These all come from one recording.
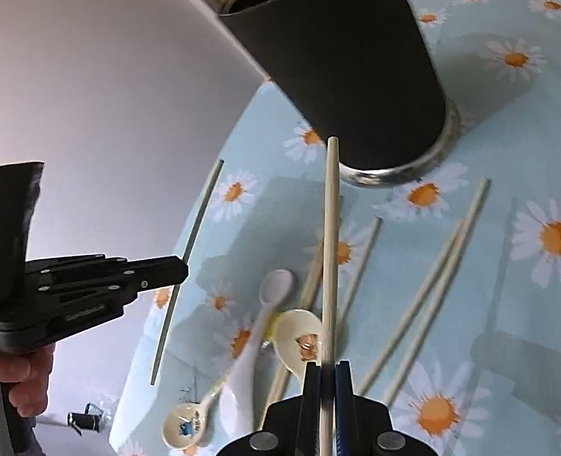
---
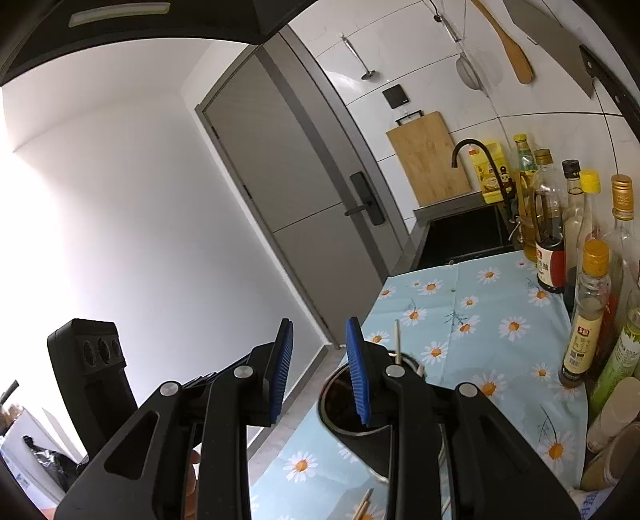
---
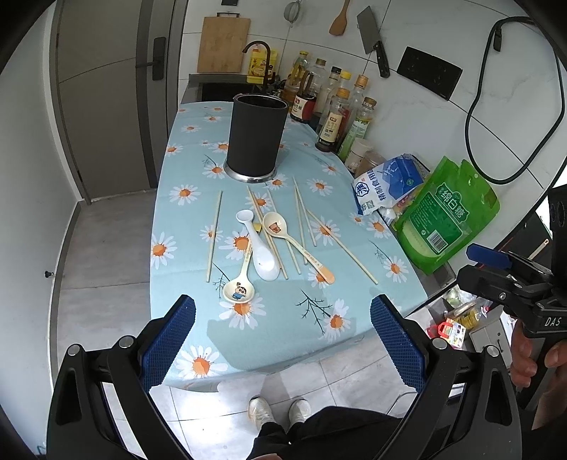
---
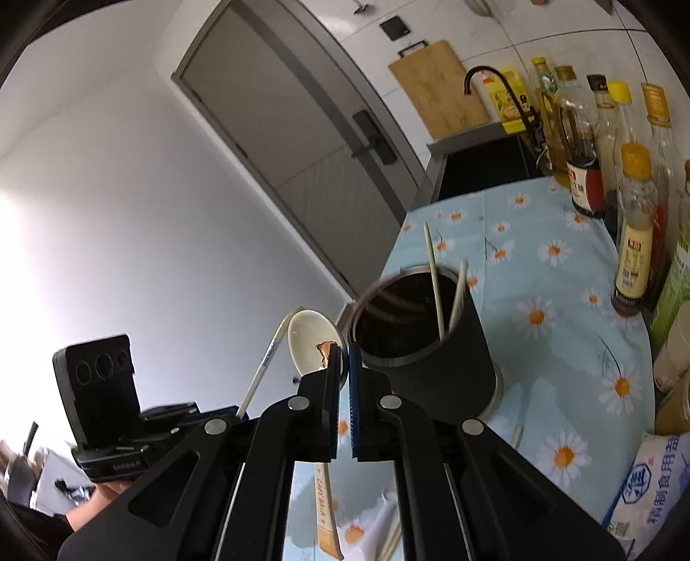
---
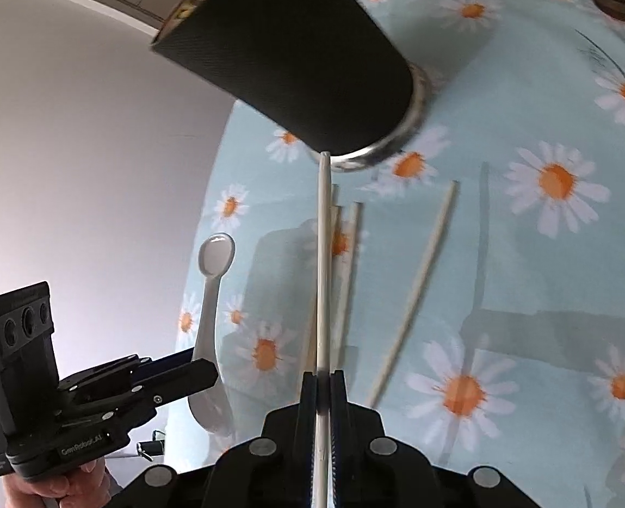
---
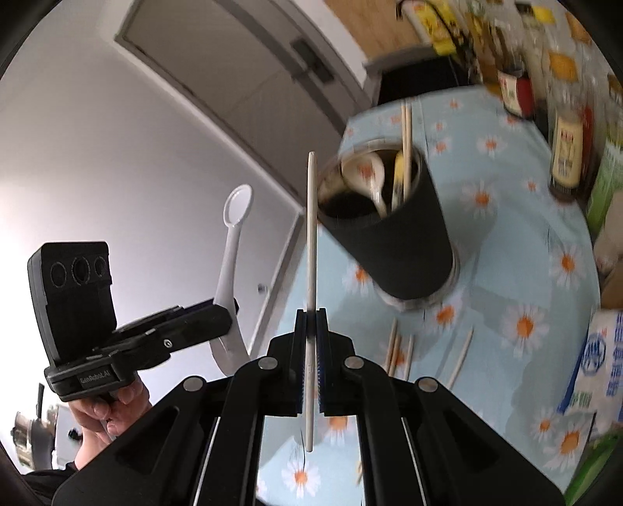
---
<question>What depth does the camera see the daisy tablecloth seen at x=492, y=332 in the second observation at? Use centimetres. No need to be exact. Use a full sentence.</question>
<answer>From where the picture was taken, the daisy tablecloth seen at x=492, y=332 in the second observation is about 34 cm away.</answer>
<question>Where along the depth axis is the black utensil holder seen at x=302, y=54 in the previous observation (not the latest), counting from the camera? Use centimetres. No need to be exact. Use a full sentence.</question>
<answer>The distance between the lens and the black utensil holder seen at x=302, y=54 in the previous observation (not the latest) is 16 cm.</answer>
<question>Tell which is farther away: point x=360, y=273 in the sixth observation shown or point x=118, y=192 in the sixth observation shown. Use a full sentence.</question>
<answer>From the camera's viewpoint, the farther of point x=360, y=273 in the sixth observation shown and point x=118, y=192 in the sixth observation shown is point x=118, y=192 in the sixth observation shown.</answer>
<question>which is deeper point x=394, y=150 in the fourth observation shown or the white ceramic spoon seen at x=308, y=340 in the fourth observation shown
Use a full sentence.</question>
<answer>Checking point x=394, y=150 in the fourth observation shown against the white ceramic spoon seen at x=308, y=340 in the fourth observation shown, the farther from the camera turns out to be point x=394, y=150 in the fourth observation shown.</answer>
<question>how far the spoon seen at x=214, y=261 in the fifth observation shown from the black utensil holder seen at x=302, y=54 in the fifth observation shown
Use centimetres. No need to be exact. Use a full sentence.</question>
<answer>The segment joining the spoon seen at x=214, y=261 in the fifth observation shown and the black utensil holder seen at x=302, y=54 in the fifth observation shown has a length of 14 cm.</answer>
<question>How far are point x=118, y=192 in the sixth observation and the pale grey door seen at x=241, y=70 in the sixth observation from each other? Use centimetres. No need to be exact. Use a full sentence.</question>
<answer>The pale grey door seen at x=241, y=70 in the sixth observation lies at a distance from point x=118, y=192 in the sixth observation of about 93 cm.</answer>
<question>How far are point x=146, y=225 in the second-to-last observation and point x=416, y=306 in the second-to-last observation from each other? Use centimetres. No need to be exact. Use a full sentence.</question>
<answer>Measured in 3D, the distance from point x=146, y=225 in the second-to-last observation to point x=416, y=306 in the second-to-last observation is 141 cm.</answer>
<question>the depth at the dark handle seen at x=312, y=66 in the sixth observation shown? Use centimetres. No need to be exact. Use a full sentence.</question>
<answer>The dark handle seen at x=312, y=66 in the sixth observation shown has a depth from the camera of 87 cm.</answer>
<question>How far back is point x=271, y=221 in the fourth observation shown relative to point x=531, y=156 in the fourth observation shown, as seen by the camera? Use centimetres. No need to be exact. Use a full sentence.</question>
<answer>The depth gap between point x=531, y=156 in the fourth observation shown and the farther point x=271, y=221 in the fourth observation shown is 109 cm.</answer>
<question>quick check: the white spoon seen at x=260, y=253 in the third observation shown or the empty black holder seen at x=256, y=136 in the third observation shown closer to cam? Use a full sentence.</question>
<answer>The white spoon seen at x=260, y=253 in the third observation shown and the empty black holder seen at x=256, y=136 in the third observation shown differ in depth, and the closer of them is the white spoon.</answer>
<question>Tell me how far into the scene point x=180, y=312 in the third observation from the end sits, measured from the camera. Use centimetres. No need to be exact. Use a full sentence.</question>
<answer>Relative to the camera, point x=180, y=312 in the third observation from the end sits at a depth of 116 cm.</answer>
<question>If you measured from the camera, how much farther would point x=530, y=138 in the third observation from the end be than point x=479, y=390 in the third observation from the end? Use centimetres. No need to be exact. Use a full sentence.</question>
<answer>Seen from the camera, point x=530, y=138 in the third observation from the end lies further off than point x=479, y=390 in the third observation from the end by about 38 cm.</answer>
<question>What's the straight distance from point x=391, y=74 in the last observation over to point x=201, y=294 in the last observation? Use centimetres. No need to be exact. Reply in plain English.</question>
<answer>Straight-line distance, point x=391, y=74 in the last observation to point x=201, y=294 in the last observation: 151 cm.</answer>
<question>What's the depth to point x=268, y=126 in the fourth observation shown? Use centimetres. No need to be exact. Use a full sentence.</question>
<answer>Point x=268, y=126 in the fourth observation shown lies at roughly 118 cm from the camera.</answer>
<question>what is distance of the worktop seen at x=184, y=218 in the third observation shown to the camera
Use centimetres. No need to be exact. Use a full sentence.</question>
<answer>From the lens, the worktop seen at x=184, y=218 in the third observation shown is about 35 cm away.</answer>
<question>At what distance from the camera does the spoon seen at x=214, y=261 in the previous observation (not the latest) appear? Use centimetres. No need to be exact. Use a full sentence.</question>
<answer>The range from the camera to the spoon seen at x=214, y=261 in the previous observation (not the latest) is 22 cm.</answer>
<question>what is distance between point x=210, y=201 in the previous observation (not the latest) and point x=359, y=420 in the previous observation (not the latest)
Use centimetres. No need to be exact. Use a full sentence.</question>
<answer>The Euclidean distance from point x=210, y=201 in the previous observation (not the latest) to point x=359, y=420 in the previous observation (not the latest) measures 33 cm.</answer>
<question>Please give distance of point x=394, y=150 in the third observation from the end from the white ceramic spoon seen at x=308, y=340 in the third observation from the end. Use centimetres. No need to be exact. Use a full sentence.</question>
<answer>Point x=394, y=150 in the third observation from the end and the white ceramic spoon seen at x=308, y=340 in the third observation from the end are 114 cm apart.</answer>
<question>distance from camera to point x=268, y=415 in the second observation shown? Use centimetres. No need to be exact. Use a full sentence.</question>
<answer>The distance between the camera and point x=268, y=415 in the second observation shown comes out to 6 cm.</answer>
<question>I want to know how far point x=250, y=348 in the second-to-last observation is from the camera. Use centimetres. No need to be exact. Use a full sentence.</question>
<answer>Seen from the camera, point x=250, y=348 in the second-to-last observation lies at a depth of 27 cm.</answer>
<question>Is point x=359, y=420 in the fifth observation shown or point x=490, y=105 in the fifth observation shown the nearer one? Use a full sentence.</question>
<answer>Of point x=490, y=105 in the fifth observation shown and point x=359, y=420 in the fifth observation shown, the one nearer the lens is point x=359, y=420 in the fifth observation shown.</answer>
